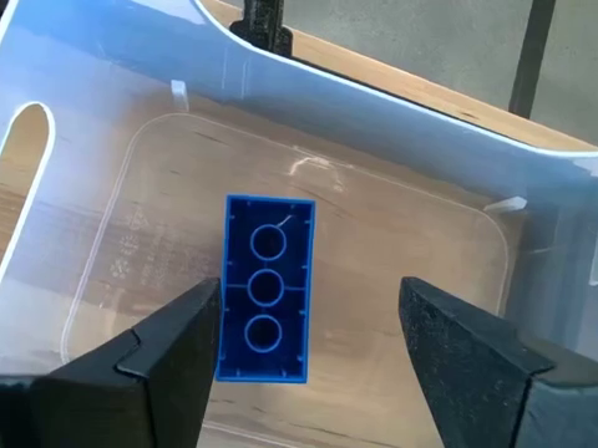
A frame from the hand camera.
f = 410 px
Estimate the depth separation of the spot at 70,342 relative to the spot at 446,322. Reply in plain English.
Close to 68mm.
Let me know the depth of the spot at 297,49. Reply in plain English.
Around 179mm.
Is the spot at 419,23 more distant from the camera than 1800mm?
Nope
Estimate depth: the spot at 461,106. Reply in plain English.
It's roughly 196mm from the lens.
Estimate the camera's range to the spot at 171,334. Reply in plain English.
71mm.
The spot at 251,412 — depth? Reply in plain English.
161mm from the camera.
